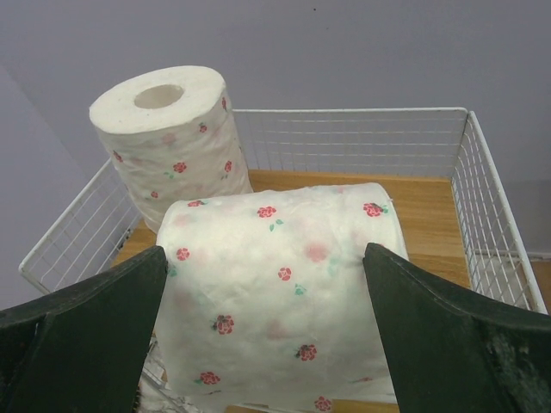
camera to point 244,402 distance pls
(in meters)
about 0.172 meters
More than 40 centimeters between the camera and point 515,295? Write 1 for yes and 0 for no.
0
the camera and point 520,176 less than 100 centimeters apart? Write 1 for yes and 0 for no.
1
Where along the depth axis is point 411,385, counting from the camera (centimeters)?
about 9.6 centimeters
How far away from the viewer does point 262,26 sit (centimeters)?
about 49.1 centimeters
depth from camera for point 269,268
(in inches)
about 5.7 inches
